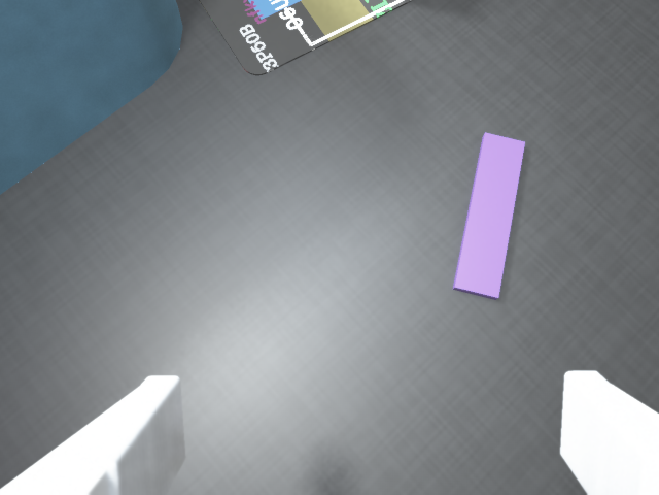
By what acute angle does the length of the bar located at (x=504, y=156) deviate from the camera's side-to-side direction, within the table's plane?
75 degrees
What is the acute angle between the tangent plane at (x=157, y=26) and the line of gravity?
0 degrees
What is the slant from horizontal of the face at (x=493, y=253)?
0 degrees
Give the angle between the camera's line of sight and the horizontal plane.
73 degrees
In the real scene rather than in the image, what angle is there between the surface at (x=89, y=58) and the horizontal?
90 degrees
